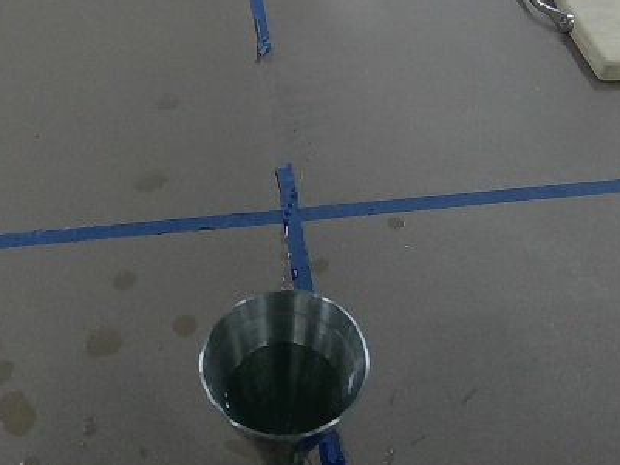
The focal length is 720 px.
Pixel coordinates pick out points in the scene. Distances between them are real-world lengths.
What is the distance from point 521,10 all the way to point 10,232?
1.324 ft

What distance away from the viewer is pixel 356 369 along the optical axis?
21.4cm

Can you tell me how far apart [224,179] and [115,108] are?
3.80 inches

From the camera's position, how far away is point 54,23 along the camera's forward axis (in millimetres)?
518

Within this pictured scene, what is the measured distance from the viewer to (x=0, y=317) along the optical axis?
352 mm

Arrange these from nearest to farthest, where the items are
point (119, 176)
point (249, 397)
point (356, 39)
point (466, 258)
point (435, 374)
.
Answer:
point (249, 397)
point (435, 374)
point (466, 258)
point (119, 176)
point (356, 39)

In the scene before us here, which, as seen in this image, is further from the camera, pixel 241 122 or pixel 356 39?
pixel 356 39

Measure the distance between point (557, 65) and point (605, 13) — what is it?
0.207 ft

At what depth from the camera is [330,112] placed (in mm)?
462

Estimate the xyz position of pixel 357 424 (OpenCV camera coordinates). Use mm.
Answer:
(21, 84, 319)

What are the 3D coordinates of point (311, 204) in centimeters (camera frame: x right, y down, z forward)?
(0.1, -1.6, 40.6)

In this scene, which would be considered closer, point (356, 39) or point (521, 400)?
point (521, 400)

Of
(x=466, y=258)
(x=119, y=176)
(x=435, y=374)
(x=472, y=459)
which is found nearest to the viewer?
(x=472, y=459)

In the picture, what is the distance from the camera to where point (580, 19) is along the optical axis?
51.2 cm

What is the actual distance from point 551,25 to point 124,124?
1.073 feet

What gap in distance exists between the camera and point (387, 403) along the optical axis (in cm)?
32.6

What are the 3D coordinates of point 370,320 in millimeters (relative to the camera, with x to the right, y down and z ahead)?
(30, 43, 355)

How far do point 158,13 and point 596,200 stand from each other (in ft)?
1.106

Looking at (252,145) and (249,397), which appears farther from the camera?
(252,145)

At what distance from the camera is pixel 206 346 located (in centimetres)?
20.9

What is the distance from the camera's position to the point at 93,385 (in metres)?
0.329

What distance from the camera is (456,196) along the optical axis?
41.4cm

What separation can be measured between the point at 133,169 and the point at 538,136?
0.251 meters
